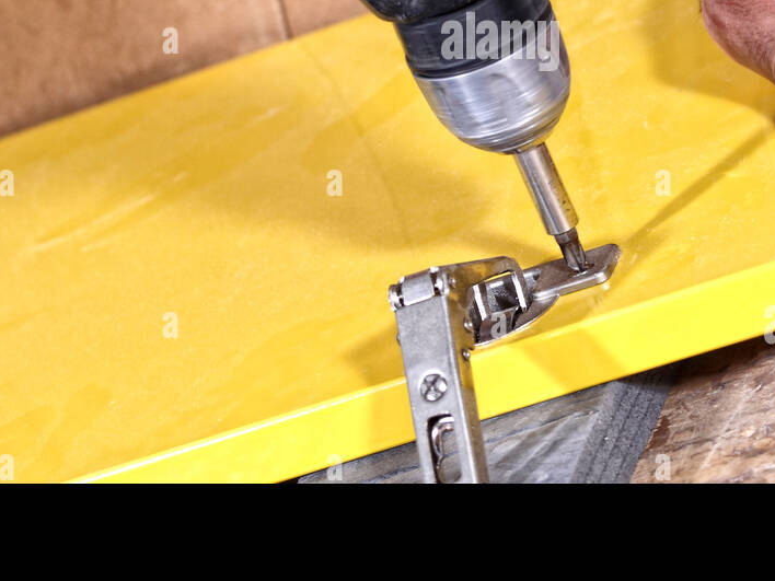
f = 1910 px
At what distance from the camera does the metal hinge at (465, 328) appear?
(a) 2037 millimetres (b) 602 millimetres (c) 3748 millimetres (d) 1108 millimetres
b
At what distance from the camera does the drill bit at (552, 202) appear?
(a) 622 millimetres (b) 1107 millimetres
a
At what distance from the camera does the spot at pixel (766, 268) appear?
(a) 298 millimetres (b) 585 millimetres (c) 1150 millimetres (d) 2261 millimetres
b
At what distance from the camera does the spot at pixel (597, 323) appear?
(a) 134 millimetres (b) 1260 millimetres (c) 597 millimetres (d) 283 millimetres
c
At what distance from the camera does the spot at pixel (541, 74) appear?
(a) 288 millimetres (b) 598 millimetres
b
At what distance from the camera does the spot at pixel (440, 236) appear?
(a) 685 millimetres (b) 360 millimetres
a
